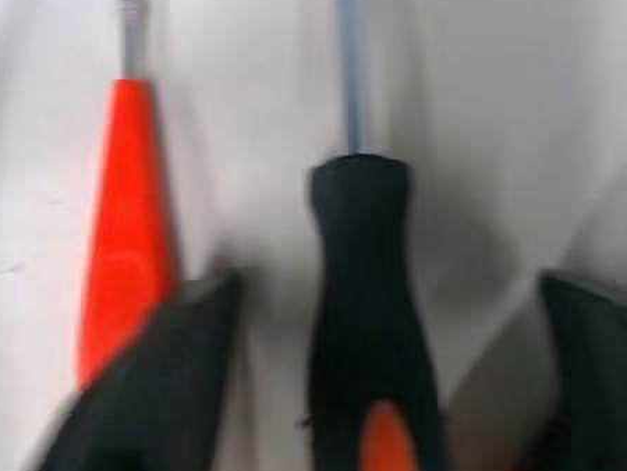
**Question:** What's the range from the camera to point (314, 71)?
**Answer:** 0.106 metres, roughly.

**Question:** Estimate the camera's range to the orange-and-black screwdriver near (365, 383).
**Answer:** 0.093 metres from the camera.

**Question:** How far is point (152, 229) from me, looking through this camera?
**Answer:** Its depth is about 0.101 metres.

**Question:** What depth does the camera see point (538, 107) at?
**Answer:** Roughly 0.107 metres from the viewpoint.

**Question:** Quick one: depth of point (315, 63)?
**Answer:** About 0.106 metres from the camera.

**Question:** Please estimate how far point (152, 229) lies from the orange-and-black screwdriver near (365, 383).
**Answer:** About 0.047 metres.

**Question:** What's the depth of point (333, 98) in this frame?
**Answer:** It's about 0.106 metres away.

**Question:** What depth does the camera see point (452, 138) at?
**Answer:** I'd estimate 0.106 metres.

